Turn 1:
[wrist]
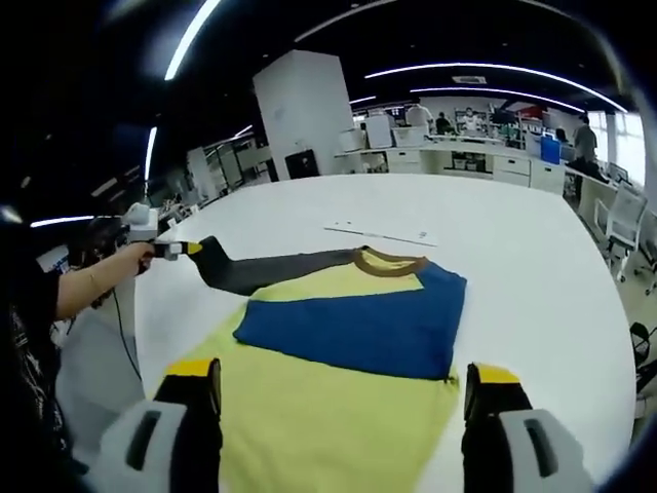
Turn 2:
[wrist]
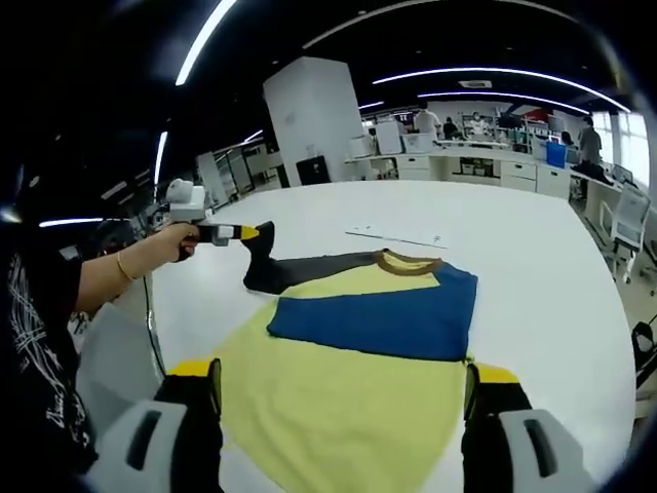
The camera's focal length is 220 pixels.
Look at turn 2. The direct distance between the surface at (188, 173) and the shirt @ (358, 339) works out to 6.473 meters.
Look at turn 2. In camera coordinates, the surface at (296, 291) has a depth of 0.408 meters.
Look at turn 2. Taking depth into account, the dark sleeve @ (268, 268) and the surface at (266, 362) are 0.234 meters apart.
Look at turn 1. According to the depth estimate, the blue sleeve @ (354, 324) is 0.280 meters from the camera.
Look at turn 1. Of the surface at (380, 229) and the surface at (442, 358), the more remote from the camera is the surface at (380, 229).
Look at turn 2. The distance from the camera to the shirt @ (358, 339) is 0.287 meters.
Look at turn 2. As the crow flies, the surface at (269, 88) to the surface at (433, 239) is 3.640 meters.
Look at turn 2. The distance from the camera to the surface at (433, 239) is 0.473 meters.
